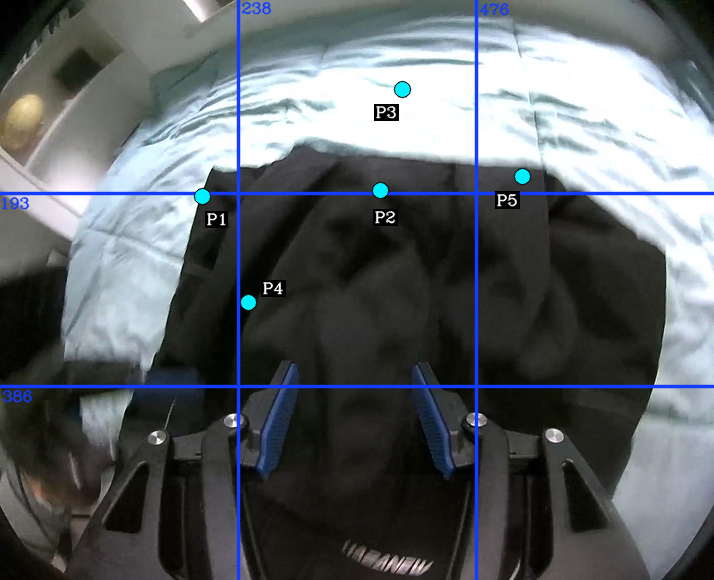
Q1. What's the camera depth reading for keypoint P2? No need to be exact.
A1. 169 millimeters.

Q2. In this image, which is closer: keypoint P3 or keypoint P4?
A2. Keypoint P4.

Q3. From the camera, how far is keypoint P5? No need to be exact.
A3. 145 millimeters.

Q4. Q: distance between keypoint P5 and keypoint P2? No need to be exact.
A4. 98 millimeters.

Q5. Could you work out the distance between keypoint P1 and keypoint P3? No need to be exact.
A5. 310 millimeters.

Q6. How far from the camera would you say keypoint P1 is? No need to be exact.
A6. 255 millimeters.

